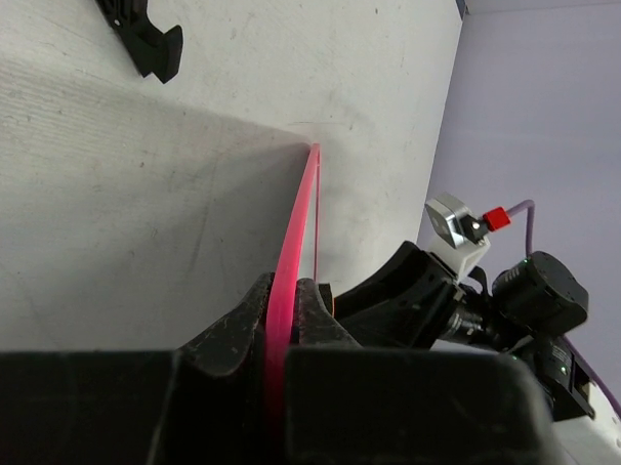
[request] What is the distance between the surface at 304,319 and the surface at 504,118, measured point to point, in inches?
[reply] 32.9
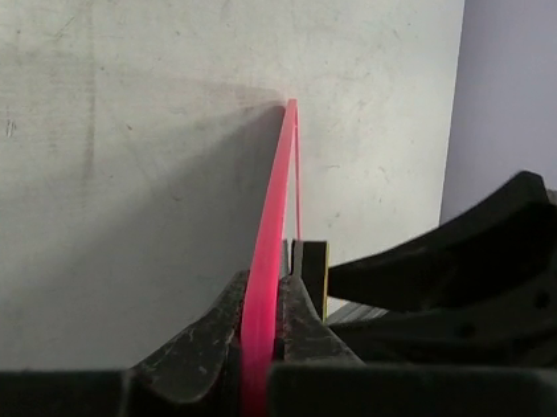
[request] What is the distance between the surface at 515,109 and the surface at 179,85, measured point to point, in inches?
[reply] 23.5
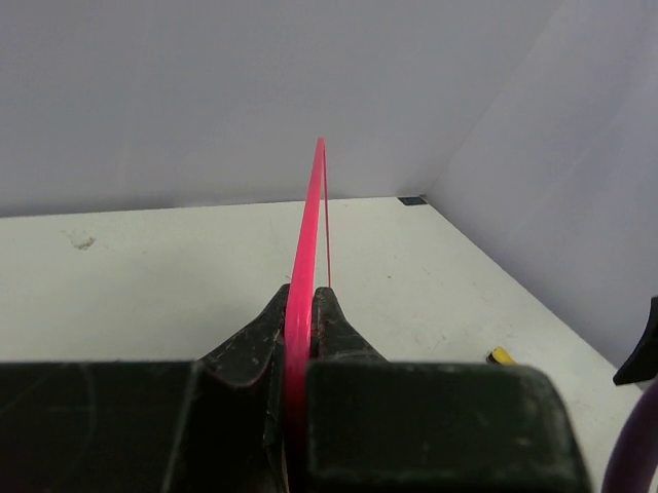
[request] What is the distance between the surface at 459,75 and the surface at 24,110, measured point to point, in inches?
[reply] 29.1
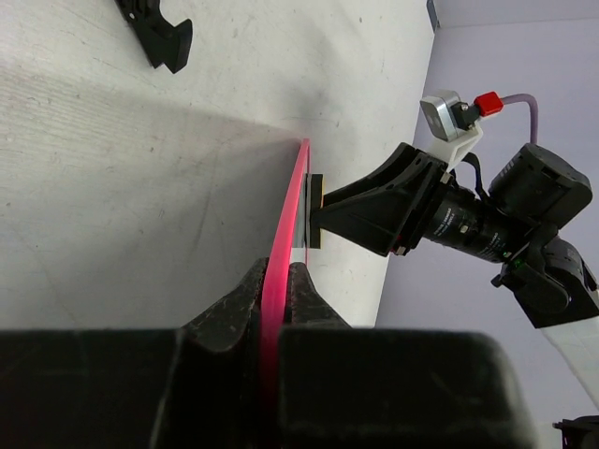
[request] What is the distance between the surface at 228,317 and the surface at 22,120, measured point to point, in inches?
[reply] 6.4
